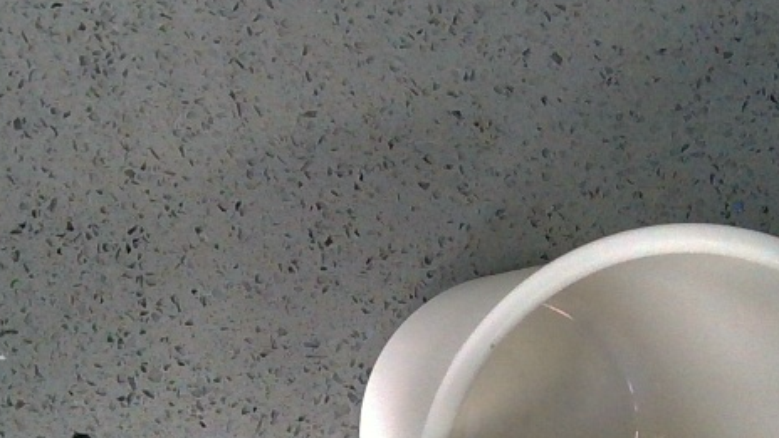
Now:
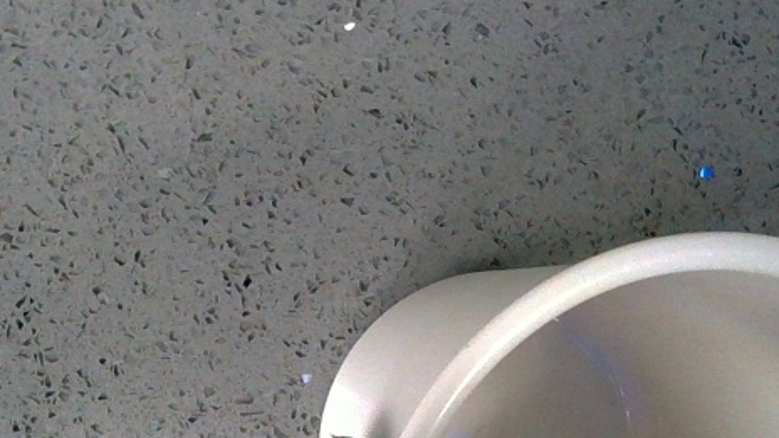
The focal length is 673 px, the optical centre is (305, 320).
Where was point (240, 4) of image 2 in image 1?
[356, 8]
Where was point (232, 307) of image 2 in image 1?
[313, 261]
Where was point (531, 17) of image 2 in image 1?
[599, 53]
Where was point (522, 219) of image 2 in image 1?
[572, 222]
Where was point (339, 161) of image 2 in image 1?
[421, 151]
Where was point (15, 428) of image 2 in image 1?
[112, 338]
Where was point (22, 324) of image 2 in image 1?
[132, 249]
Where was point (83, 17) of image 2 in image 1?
[223, 0]
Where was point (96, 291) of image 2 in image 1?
[199, 229]
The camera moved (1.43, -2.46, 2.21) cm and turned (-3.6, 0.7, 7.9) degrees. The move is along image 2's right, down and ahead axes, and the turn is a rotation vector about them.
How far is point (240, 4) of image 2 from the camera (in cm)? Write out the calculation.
Match in image 1: (356, 8)
Lens distortion: small
Without the rotation = (356, 8) rotated by (3.6, -0.7, -7.9) degrees = (302, -48)
Parallax in x = 302 − 240 = 62 px
Pixels from centre = 302 − 305 = -3 px
Depth = (focal length × move right − pixels from centre × move ahead) ÷ parallax = (673 × 1.43 − (-3) × 2.21) ÷ 62 = (962.39 − (-6.63)) ÷ 62 = 969.02 ÷ 62 = 15.6 cm
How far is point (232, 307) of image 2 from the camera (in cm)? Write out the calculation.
Match in image 1: (313, 261)
Lens distortion: small
Without the rotation = (313, 261) rotated by (3.6, -0.7, -7.9) degrees = (294, 218)
Parallax in y = 218 − 307 = -89 px
Pixels from centre = 218 − 320 = -102 px
Depth = (focal length × move down − pixels from centre × move ahead) ÷ parallax = (673 × (-2.46) − (-102) × 2.21) ÷ (-89) = (-1655.58 − (-225.42)) ÷ (-89) = -1430.16 ÷ (-89) = 16.1 cm
